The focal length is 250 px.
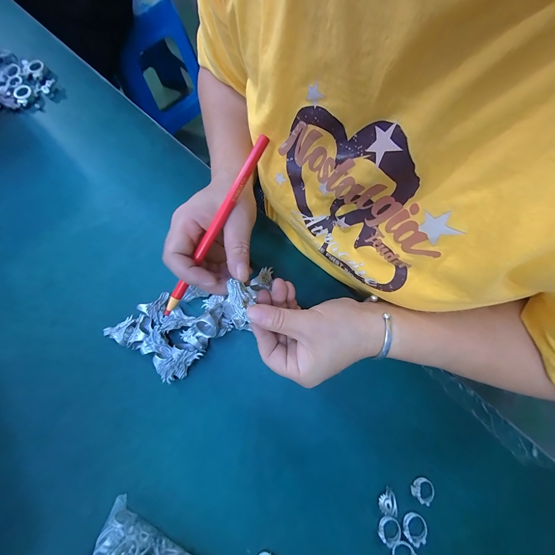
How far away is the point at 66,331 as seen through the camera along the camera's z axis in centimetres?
30.5

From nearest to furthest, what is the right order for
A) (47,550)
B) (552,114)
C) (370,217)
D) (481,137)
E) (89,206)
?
(552,114) < (481,137) < (370,217) < (47,550) < (89,206)

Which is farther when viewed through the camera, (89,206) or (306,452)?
(89,206)

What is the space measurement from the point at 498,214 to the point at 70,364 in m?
0.414

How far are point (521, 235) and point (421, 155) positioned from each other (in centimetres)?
6.2

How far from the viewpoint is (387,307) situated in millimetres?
219

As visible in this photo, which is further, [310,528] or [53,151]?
[53,151]

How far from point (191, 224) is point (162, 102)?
1.384 m

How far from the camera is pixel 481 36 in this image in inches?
4.01

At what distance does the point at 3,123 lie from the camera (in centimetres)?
37.2

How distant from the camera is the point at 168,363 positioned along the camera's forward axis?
27.6 centimetres

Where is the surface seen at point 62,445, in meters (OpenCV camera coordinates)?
(-0.234, 0.183, 0.275)

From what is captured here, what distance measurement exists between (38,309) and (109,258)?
0.337 feet

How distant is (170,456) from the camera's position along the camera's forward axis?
0.266 meters

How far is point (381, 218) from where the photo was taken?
188 millimetres

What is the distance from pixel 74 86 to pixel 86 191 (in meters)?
0.178

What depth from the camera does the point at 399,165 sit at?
0.149 metres

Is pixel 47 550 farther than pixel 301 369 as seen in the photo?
Yes

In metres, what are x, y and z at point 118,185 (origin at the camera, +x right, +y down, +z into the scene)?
(-0.226, -0.131, 0.360)

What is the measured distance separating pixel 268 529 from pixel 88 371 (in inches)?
10.15

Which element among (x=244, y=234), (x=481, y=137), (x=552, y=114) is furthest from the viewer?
(x=244, y=234)

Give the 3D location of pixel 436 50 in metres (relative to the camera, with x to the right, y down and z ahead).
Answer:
(0.071, -0.102, 0.113)

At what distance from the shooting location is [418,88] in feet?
0.416
